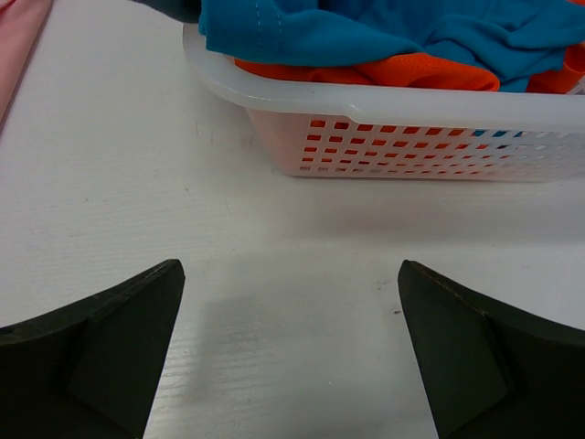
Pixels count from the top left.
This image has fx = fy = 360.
### How far away from the fingertips is the basket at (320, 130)? (Unit: cm) Number only.
6.4

### How big is the gap between the gripper tips and the pink cloth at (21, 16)? (Unit: cm) Number only.
29.9

